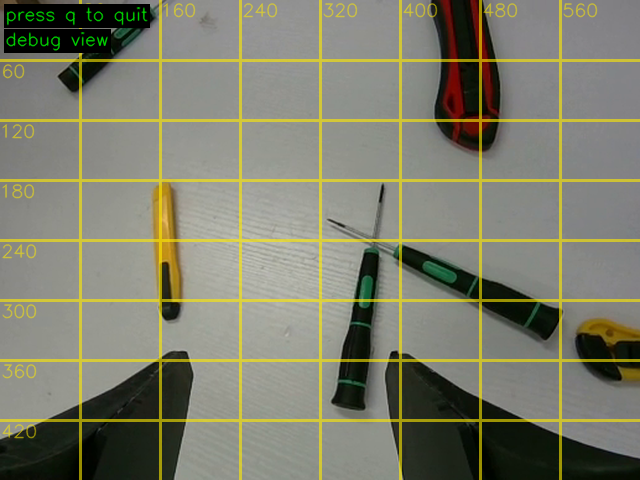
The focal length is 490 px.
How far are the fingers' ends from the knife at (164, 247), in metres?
approx. 0.207 m

